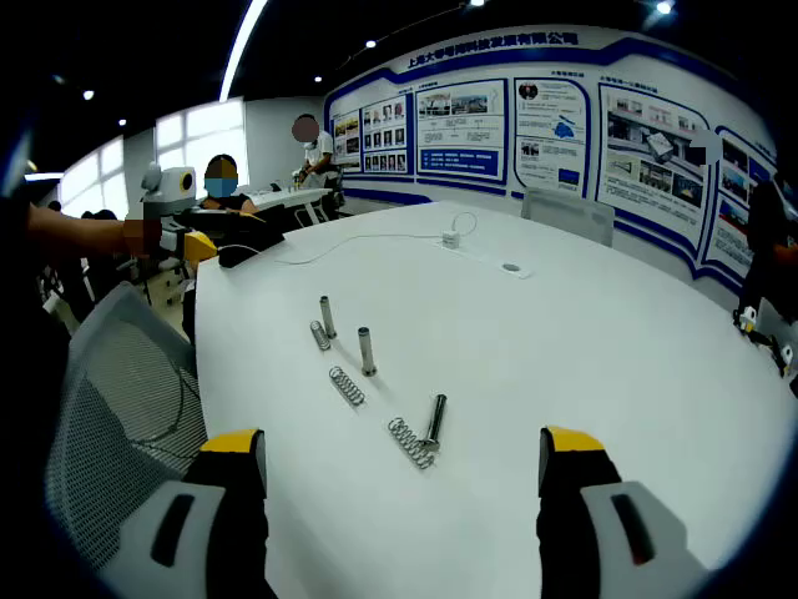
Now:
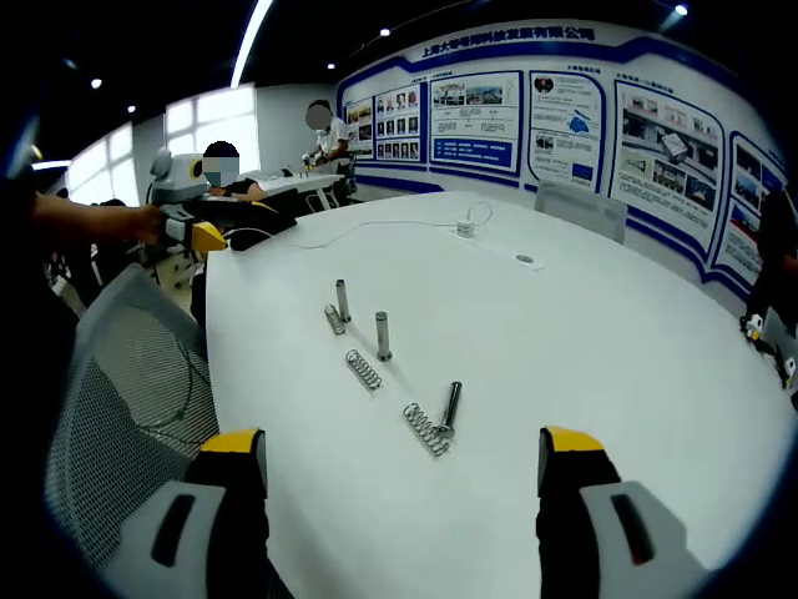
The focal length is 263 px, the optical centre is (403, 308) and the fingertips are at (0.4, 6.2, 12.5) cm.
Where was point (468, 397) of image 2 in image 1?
[454, 409]
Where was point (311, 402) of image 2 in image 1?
[298, 417]
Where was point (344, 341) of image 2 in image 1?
[329, 357]
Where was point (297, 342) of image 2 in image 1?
[284, 358]
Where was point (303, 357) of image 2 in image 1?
[290, 373]
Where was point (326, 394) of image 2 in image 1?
[312, 410]
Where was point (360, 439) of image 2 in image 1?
[347, 454]
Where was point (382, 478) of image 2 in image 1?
[369, 491]
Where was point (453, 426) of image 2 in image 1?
[438, 439]
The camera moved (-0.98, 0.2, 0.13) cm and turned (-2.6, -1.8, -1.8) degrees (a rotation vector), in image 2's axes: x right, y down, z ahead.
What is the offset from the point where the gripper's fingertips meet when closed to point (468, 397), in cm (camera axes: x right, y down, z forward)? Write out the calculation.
In image 1: (454, 409)
Lens distortion: small
With the camera's turn undone = (454, 409) rotated by (2.6, 1.8, 1.8) degrees = (459, 398)
Shift in x = 459 − 468 = -9 px, too small to triangulate
Depth ≈ 24.1 cm
Right of the camera ≈ 6.4 cm
Down from the camera ≈ 8.6 cm
From the fingertips = (right, down, depth) − fingertips = (6.4, 8.6, 24.1) − (0.4, 6.2, 12.5) = (6.0, 2.4, 11.6) cm
If I closed now, would that point be between the fingertips? no
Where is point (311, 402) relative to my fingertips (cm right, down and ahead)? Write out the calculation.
In image 1: (298, 417)
Lens distortion: too large to triangulate
Depth ≈ 23.5 cm
Right of the camera ≈ -9.1 cm
Down from the camera ≈ 9.2 cm
From the fingertips = (right, down, depth) − fingertips = (-9.1, 9.2, 23.5) − (0.4, 6.2, 12.5) = (-9.5, 3.0, 11.0) cm
If I closed now, would that point be between the fingertips? no
